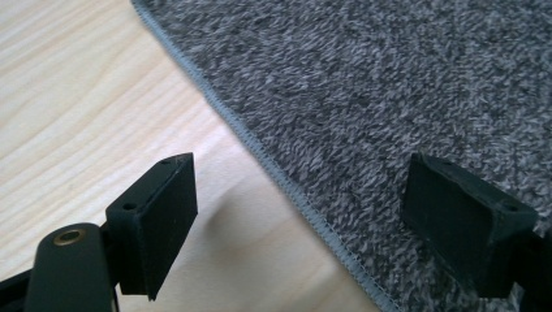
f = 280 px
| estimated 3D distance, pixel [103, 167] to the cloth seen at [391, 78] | 12.8 cm |
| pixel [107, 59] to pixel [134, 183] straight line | 10.7 cm |
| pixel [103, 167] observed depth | 12.6 cm |
